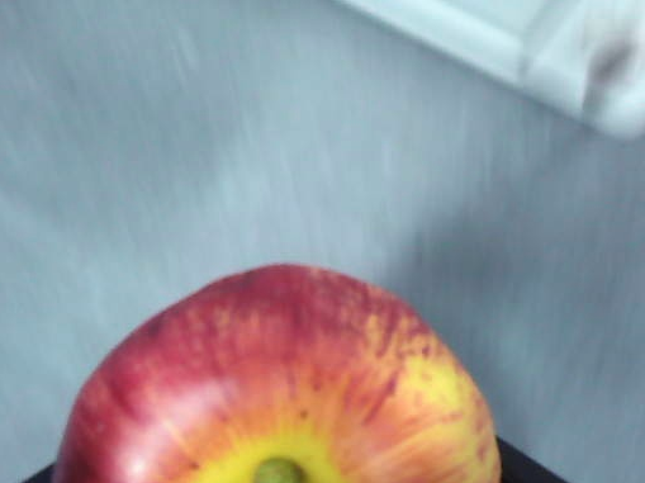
[request] How far are the pincers' tips from the apple at pixel (280, 441)? In inches, please. No need to be exact. Tell me briefly.
[reply] The Euclidean distance from the gripper fingertips to the apple at pixel (280, 441) is 2 inches.
